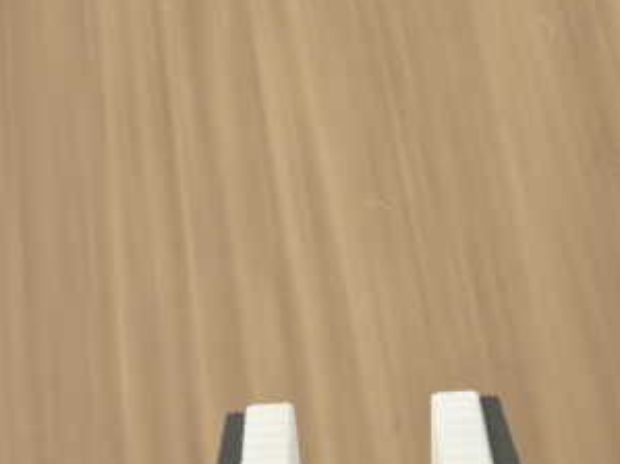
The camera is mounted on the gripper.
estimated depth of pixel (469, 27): 24.2cm
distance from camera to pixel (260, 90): 24.6cm
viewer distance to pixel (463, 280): 22.7cm
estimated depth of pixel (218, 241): 23.8cm
